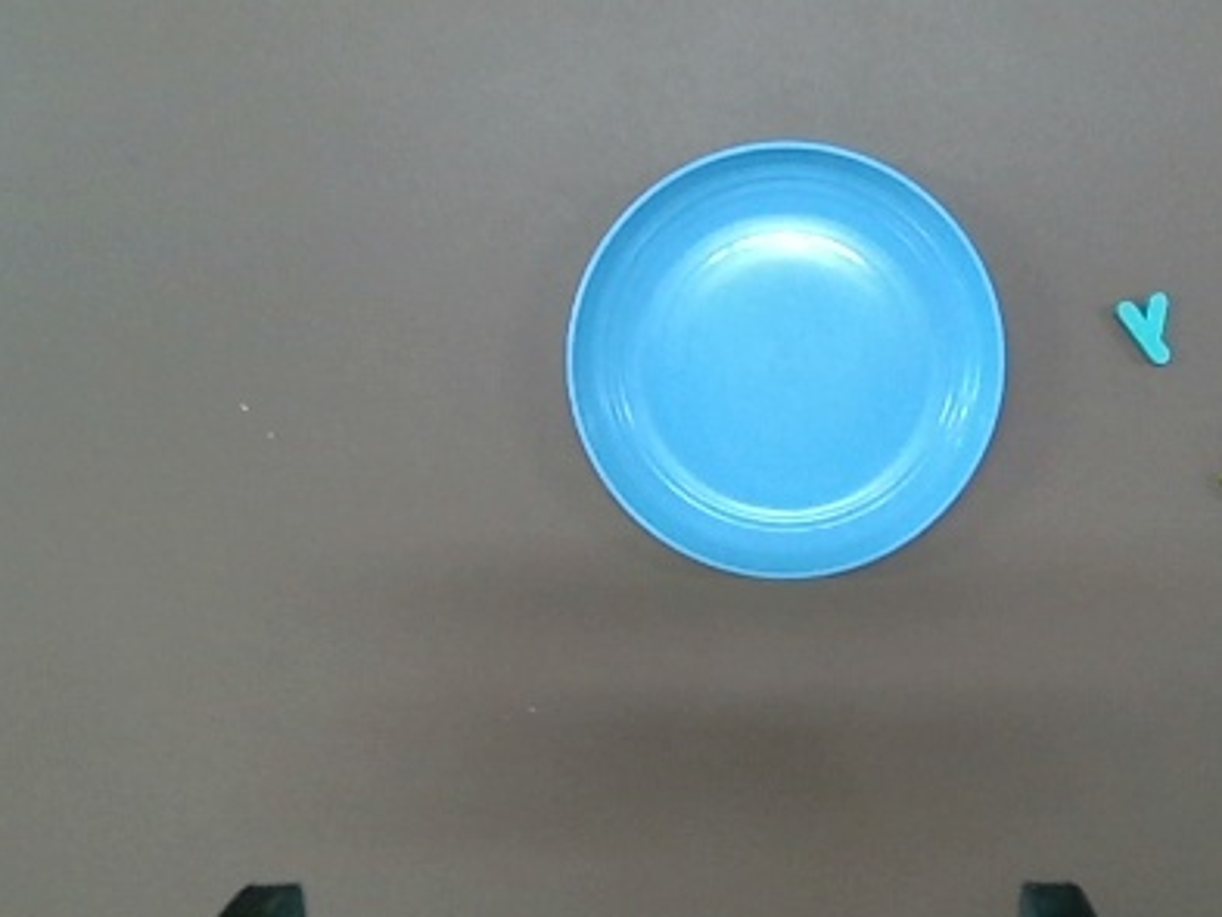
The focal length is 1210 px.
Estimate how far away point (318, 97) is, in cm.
55.5
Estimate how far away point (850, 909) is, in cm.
60.9
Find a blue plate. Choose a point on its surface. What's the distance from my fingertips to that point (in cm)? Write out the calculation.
Where the fingertips would meet: pixel (667, 910), depth ≈ 16.4 cm
Blue plate: pixel (785, 331), depth ≈ 56.1 cm
Forward = object depth - fingertip depth = 56.1 - 16.4 = 39.7 cm
Right of the fingertips ≈ 3.0 cm
Down from the fingertips ≈ -12.0 cm
Straight-line distance = √(forward² + right² + down²) = √(39.7² + 3.0² + (-12.0)²) = 41.6 cm
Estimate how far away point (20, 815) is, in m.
0.613
